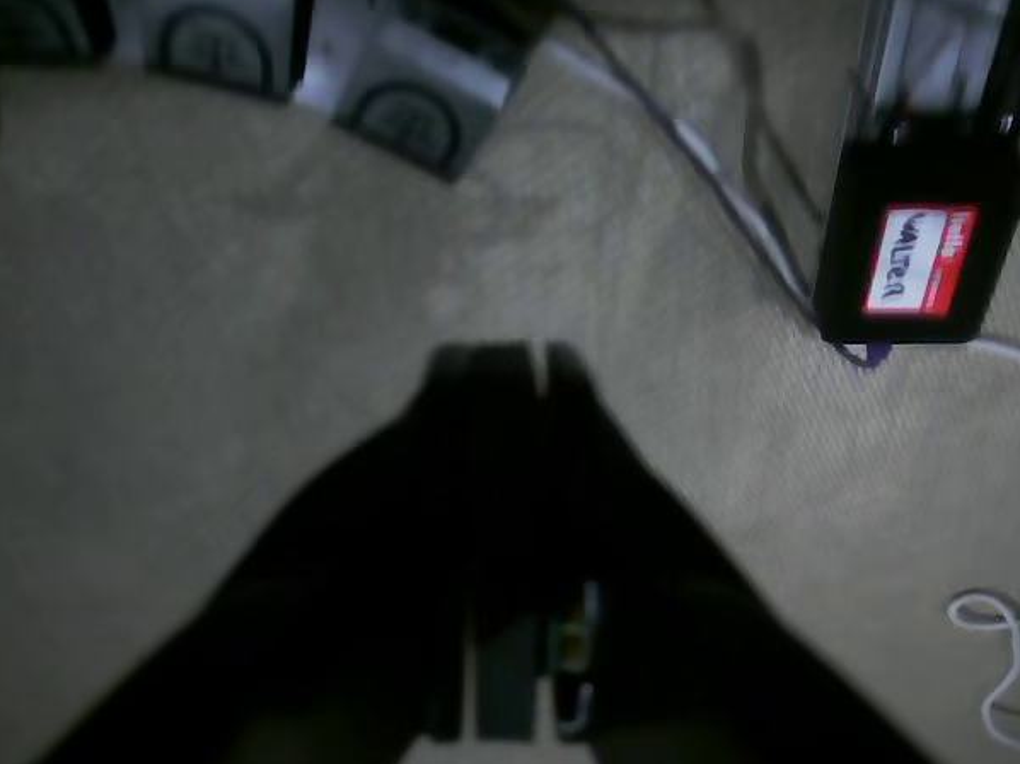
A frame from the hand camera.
* **distance from camera to the red name sticker at pixel (927, 229):** 55.5 centimetres
* **gripper opening for the red name sticker at pixel (927, 229):** 5.2 centimetres
